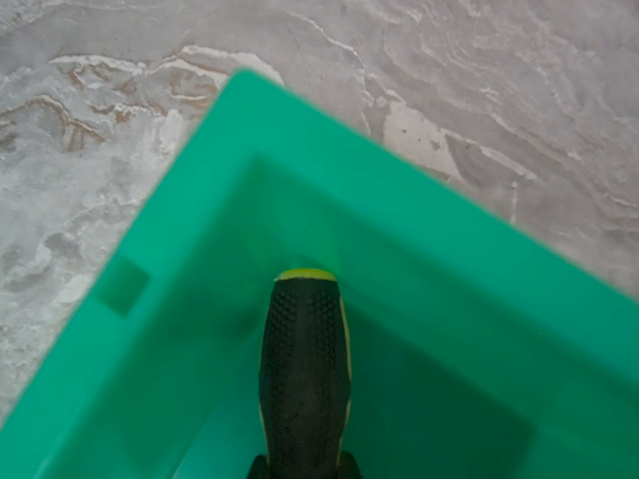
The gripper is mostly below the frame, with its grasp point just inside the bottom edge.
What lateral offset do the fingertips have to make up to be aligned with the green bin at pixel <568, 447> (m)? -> Right 0.091 metres
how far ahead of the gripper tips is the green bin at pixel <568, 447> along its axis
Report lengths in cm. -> 1.5 centimetres
